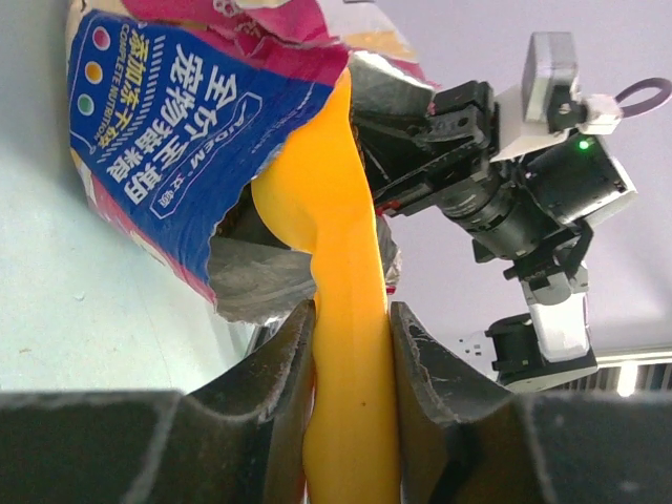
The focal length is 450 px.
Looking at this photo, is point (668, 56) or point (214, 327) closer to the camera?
point (214, 327)

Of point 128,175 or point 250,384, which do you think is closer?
point 250,384

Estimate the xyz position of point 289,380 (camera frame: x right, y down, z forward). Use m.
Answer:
(-0.008, 0.023, 0.082)

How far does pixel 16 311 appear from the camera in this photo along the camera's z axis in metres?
0.25

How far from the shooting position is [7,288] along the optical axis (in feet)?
0.81

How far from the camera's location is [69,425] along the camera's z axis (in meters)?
0.03

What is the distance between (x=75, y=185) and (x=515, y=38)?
0.70 meters

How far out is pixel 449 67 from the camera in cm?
75.2

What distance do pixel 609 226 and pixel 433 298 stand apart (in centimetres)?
37.9

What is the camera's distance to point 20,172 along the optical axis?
0.26m

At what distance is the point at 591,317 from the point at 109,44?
1008mm

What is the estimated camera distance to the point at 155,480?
3.4 cm

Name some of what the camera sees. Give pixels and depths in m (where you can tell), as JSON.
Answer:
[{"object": "pouch", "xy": [179, 138]}, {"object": "scoop handle", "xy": [347, 316], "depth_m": 0.118}]

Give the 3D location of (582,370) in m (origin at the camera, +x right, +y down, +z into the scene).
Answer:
(0.305, 0.146, 0.536)

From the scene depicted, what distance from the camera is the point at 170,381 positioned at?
41.7 cm

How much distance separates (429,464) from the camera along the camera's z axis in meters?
0.06

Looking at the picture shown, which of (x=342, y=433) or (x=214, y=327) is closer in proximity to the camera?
(x=342, y=433)

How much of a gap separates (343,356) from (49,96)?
280 mm
